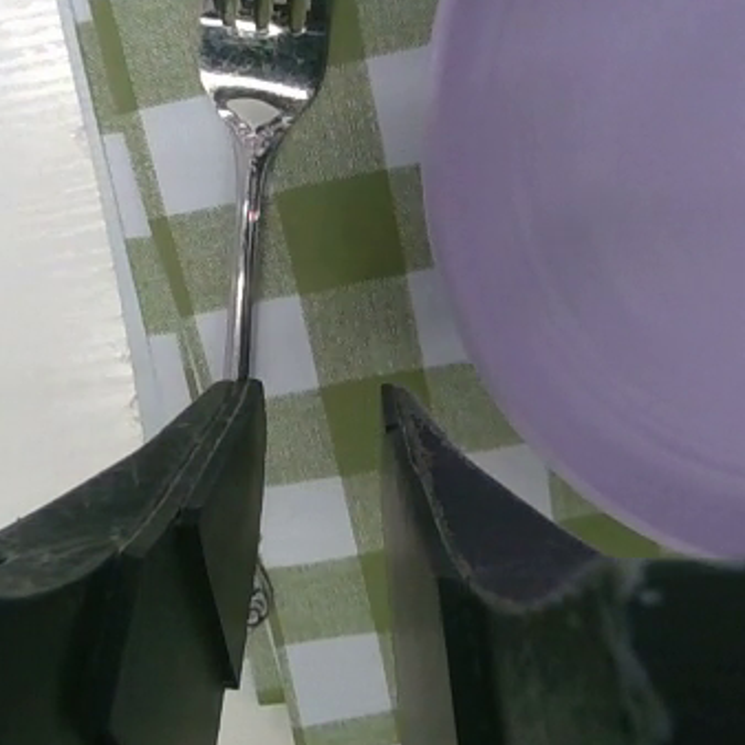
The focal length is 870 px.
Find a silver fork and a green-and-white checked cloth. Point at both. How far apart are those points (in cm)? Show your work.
Silver fork: pixel (258, 60), depth ≈ 18.0 cm
Green-and-white checked cloth: pixel (351, 314), depth ≈ 19.9 cm
Gap across the image ≈ 5.7 cm
Depth gap = 19.9 − 18.0 = 1.9 cm
Distance = √(gap across the image² + depth gap²) = √(5.7² + 1.9²) = 6.0 cm
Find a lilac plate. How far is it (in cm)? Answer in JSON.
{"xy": [735, 162], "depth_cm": 18.0}
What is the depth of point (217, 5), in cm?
17.7
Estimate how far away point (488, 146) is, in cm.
18.3
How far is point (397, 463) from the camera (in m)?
0.10
